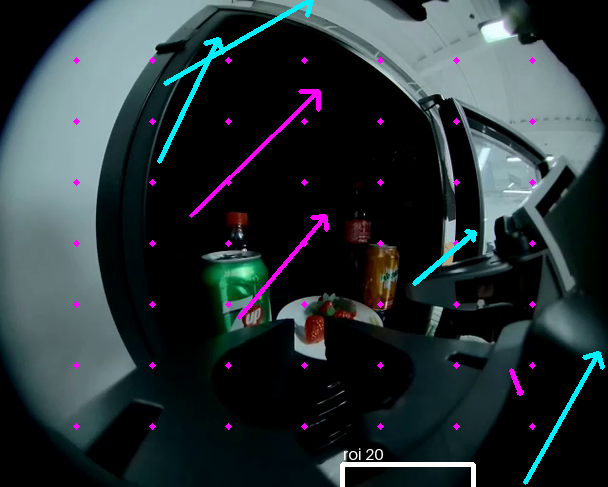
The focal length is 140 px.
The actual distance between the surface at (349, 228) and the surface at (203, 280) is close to 24.1 cm.
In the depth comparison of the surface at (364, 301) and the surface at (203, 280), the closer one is the surface at (203, 280).
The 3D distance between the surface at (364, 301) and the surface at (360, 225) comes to 14.0 cm.
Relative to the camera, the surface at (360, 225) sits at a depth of 25.6 cm.
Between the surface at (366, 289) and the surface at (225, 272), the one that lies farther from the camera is the surface at (366, 289).
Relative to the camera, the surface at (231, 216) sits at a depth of 15.7 cm.
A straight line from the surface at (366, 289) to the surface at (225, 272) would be 21.7 cm long.
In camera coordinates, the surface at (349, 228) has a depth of 26.3 cm.
